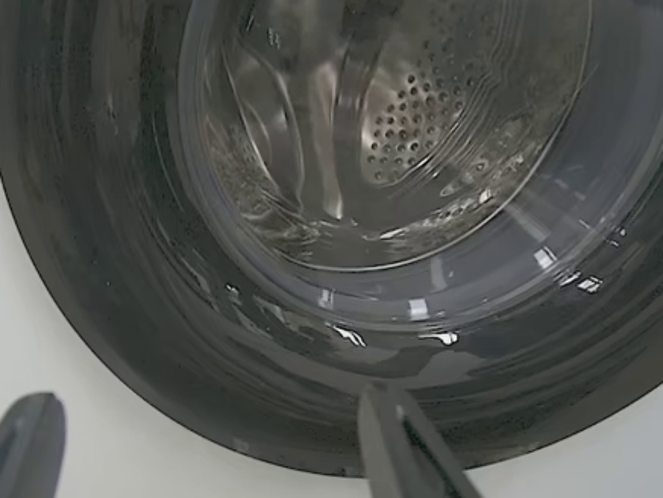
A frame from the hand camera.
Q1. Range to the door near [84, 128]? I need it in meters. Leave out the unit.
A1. 0.369

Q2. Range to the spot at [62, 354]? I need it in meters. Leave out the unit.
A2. 0.433

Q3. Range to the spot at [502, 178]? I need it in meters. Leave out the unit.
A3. 0.518

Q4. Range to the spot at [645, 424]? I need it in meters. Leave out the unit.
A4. 0.602

